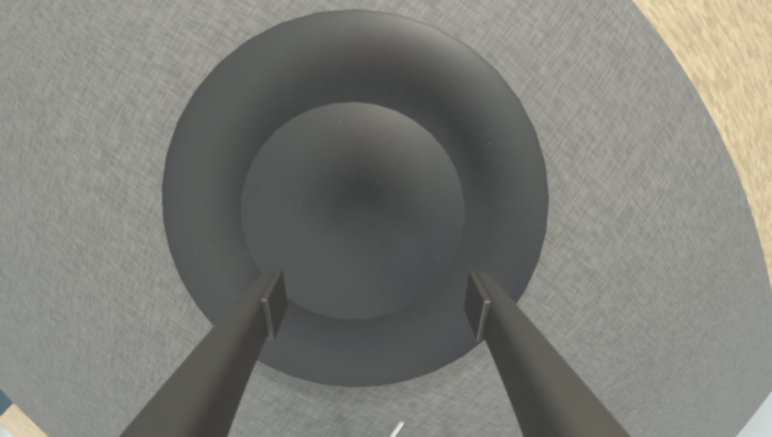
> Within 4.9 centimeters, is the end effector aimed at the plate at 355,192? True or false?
True
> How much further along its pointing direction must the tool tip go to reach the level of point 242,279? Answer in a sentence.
The forward offset of point 242,279 from the gripper's fingertips along the tool axis is 5.8 centimeters.
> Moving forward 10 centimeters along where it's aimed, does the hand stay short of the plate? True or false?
False
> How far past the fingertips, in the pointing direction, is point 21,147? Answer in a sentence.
The along-axis distance from the fingertips to point 21,147 works out to 6.8 centimeters.
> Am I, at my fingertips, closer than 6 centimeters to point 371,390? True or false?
False
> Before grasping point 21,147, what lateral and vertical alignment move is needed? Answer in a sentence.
Getting the TCP in line with point 21,147 takes 30.4 centimeters to the left and 7.2 centimeters up.
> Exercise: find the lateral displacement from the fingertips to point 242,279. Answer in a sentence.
With respect to the gripper tips, the lateral displacement of point 242,279 is 8.1 centimeters to the left.
